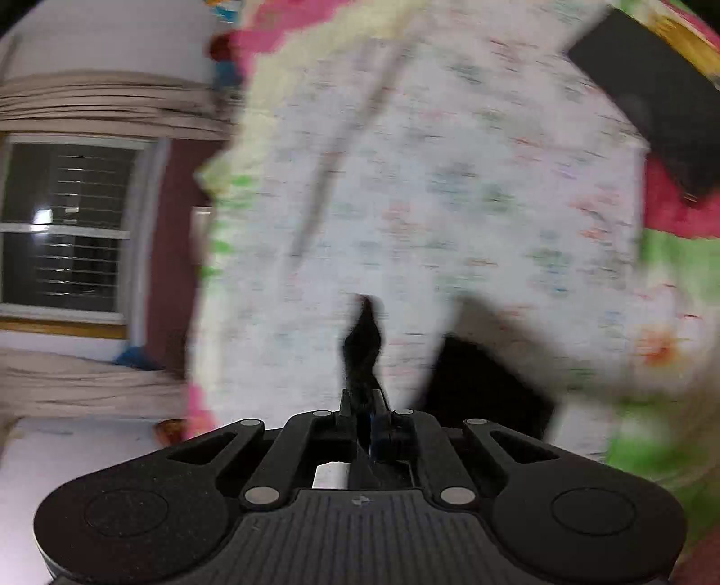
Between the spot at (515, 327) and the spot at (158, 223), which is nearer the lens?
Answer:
The nearer to the camera, of the spot at (158, 223) and the spot at (515, 327), is the spot at (515, 327).
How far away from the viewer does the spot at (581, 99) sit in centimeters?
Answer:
The camera is separated from the spot at (581, 99) by 15.2 cm.
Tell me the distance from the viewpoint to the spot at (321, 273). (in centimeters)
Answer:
The depth of the spot at (321, 273) is 41.2 cm.
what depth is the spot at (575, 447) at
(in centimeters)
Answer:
The depth at the spot at (575, 447) is 16.2 cm.
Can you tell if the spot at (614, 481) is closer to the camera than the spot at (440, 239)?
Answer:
Yes.
